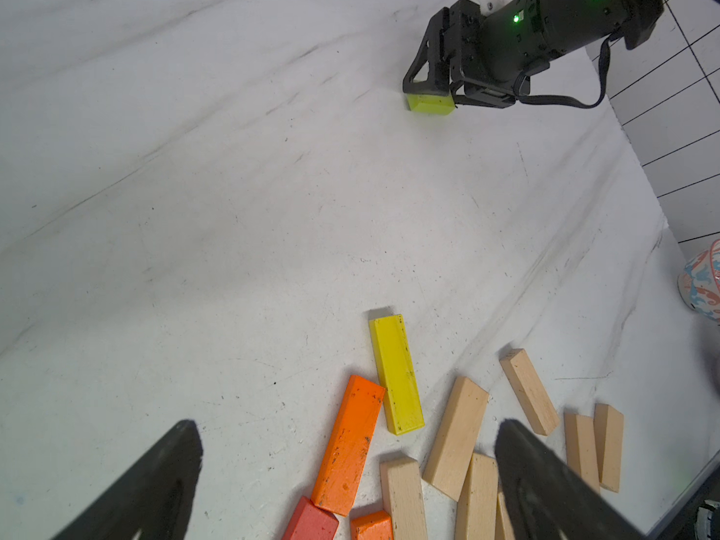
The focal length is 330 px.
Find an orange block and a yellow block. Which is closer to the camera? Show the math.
Orange block: at (355, 423), depth ~ 25.8 cm
Yellow block: at (388, 331), depth ~ 28.9 cm
Comparison: 25.8 < 28.9
Closer: orange block
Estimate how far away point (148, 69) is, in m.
0.29
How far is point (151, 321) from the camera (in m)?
0.24
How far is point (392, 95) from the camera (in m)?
0.38
